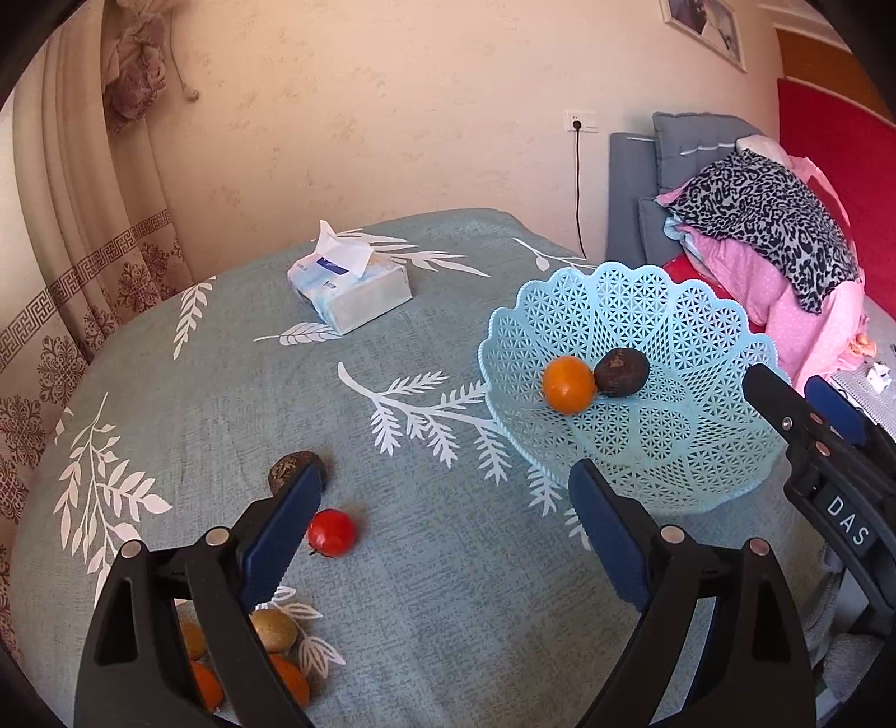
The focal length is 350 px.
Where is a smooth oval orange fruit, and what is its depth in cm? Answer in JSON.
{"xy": [567, 380], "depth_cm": 21.3}
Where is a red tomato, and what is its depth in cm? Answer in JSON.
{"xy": [331, 529], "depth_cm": 16.6}
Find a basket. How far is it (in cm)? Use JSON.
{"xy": [686, 446], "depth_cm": 19.0}
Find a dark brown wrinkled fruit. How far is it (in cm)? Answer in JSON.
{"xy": [623, 370], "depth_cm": 21.2}
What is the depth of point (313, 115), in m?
0.796
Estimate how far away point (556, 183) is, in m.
1.206
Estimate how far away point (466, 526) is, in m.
0.182
